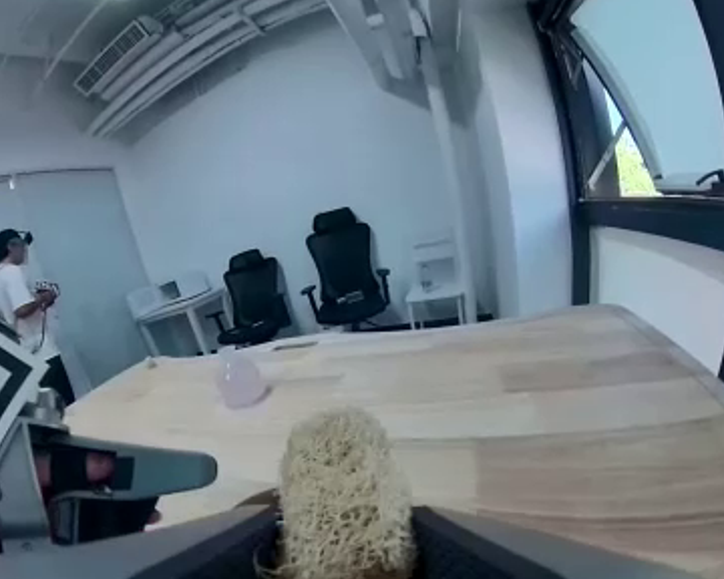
Which is nearer to us in this shot, the loofah scrubber near x=340, y=481 or point x=296, y=177?
the loofah scrubber near x=340, y=481

Is point x=546, y=334 nearer to the camera than point x=192, y=194, or the other way round?
point x=546, y=334

Seen from the camera, which is farther off, point x=206, y=284 or point x=497, y=220?
point x=206, y=284

From the viewpoint of this shot, is point x=463, y=163 under 1m away? True or false?
false

Camera-to-point x=562, y=324 range?
0.48m

How far apart, point to point, are point x=546, y=334 and the loofah scrubber near x=340, y=481?
0.48m

